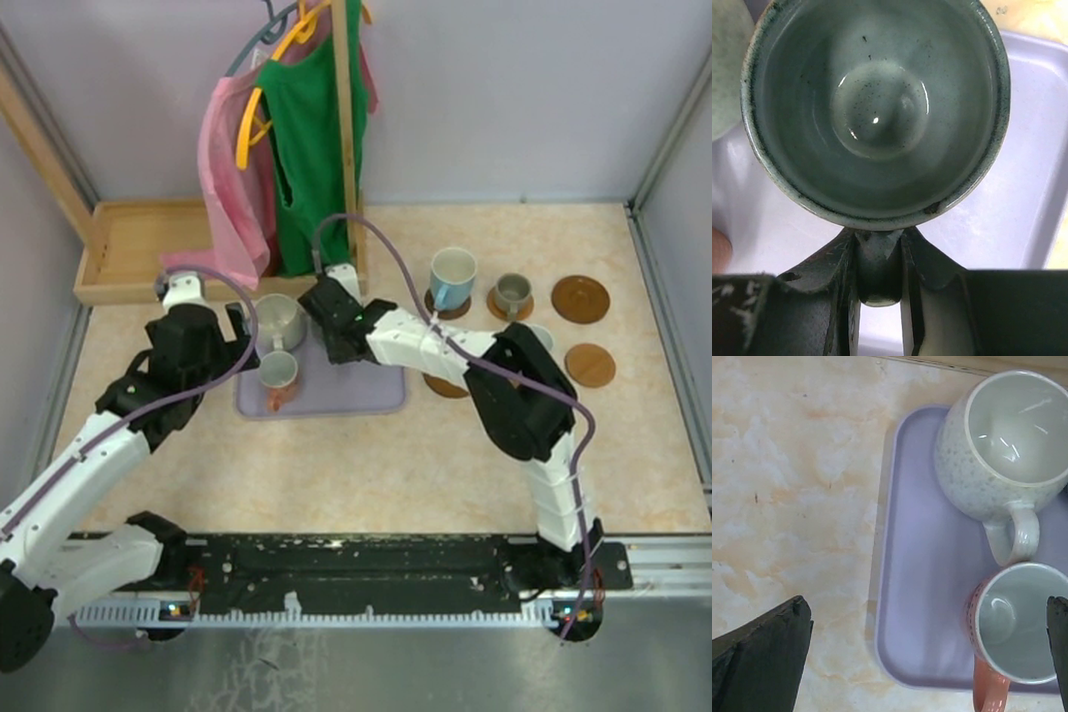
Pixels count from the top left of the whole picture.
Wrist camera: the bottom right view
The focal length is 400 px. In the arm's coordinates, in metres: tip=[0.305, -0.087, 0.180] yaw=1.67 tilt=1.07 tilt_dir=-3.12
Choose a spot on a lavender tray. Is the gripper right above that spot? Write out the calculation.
Lavender tray: at (922, 587)
Where the gripper would land: (901, 621)
Offset right in the image ≈ 0.016 m
Offset up in the image ≈ 0.026 m
Image right, in the arm's axes = (cos(yaw), sin(yaw)) = (cos(1.67), sin(1.67)) = (-0.099, 0.995)
Image up, in the arm's axes = (-sin(yaw), cos(yaw)) = (-0.995, -0.099)
Move = offset right × image right + offset up × image up = 0.016 × (-0.099, 0.995) + 0.026 × (-0.995, -0.099) = (-0.027, 0.013) m
New position = tip + move = (0.305, -0.087) + (-0.027, 0.013) = (0.278, -0.074) m
Length of the move = √((-0.027)² + 0.013²) = 0.030 m
Lined up (within 0.02 m)? 0.030 ≥ 0.02, so no
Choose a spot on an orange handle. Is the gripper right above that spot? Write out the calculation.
Orange handle: at (991, 693)
Where the gripper would land: (901, 621)
Offset right in the image ≈ 0.051 m
Offset up in the image ≈ -0.045 m
Image right, in the arm's axes = (cos(yaw), sin(yaw)) = (cos(1.67), sin(1.67)) = (-0.099, 0.995)
Image up, in the arm's axes = (-sin(yaw), cos(yaw)) = (-0.995, -0.099)
Move = offset right × image right + offset up × image up = 0.051 × (-0.099, 0.995) + (-0.045) × (-0.995, -0.099) = (0.040, 0.055) m
New position = tip + move = (0.305, -0.087) + (0.040, 0.055) = (0.345, -0.032) m
Length of the move = √(0.040² + 0.055²) = 0.068 m
Lined up (within 0.02 m)? 0.068 ≥ 0.02, so no
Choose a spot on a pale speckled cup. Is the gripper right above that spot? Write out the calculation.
Pale speckled cup: at (1009, 435)
Where the gripper would land: (901, 621)
Offset right in the image ≈ 0.082 m
Offset up in the image ≈ 0.144 m
Image right, in the arm's axes = (cos(yaw), sin(yaw)) = (cos(1.67), sin(1.67)) = (-0.099, 0.995)
Image up, in the arm's axes = (-sin(yaw), cos(yaw)) = (-0.995, -0.099)
Move = offset right × image right + offset up × image up = 0.082 × (-0.099, 0.995) + 0.144 × (-0.995, -0.099) = (-0.151, 0.067) m
New position = tip + move = (0.305, -0.087) + (-0.151, 0.067) = (0.154, -0.020) m
Length of the move = √((-0.151)² + 0.067²) = 0.165 m
Lined up (within 0.02 m)? 0.165 ≥ 0.02, so no
